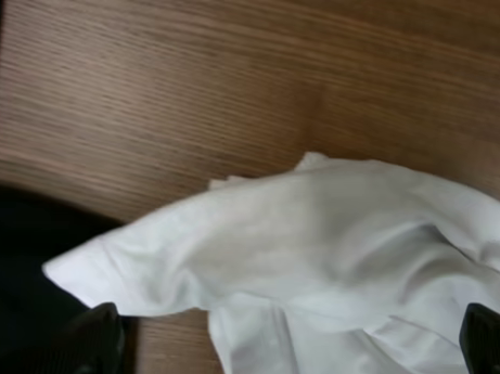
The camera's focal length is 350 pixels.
Relative to the gripper, how far over to the left or right is the black garment at pixel <13, 229> in mm? Tell me briefly. Should be 111mm left.
How far ahead of the fingertips, along the approach axis, is the black garment at pixel <13, 229> in mm? Tell me briefly. About 48mm along the axis.
